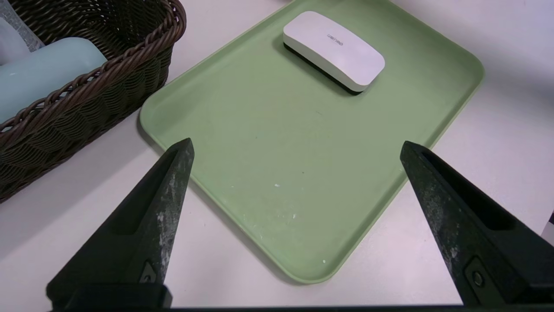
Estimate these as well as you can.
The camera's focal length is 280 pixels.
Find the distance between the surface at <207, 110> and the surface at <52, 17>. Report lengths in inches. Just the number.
8.3
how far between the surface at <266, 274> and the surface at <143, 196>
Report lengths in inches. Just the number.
7.8
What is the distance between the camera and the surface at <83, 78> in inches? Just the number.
8.4
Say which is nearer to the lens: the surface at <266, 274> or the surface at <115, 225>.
surface at <115, 225>
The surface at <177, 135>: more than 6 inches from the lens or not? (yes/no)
yes
